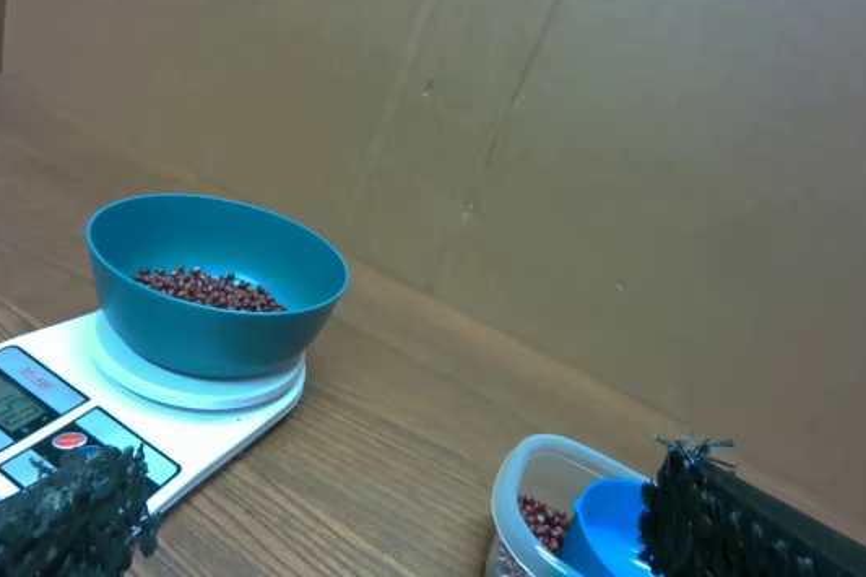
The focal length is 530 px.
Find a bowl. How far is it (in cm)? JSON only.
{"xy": [153, 233], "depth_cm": 39.1}
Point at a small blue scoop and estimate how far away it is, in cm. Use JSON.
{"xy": [614, 525], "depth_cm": 30.9}
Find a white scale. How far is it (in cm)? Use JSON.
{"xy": [56, 392], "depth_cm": 30.1}
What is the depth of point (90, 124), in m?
0.80
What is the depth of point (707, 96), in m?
0.51
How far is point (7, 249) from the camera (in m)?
0.44
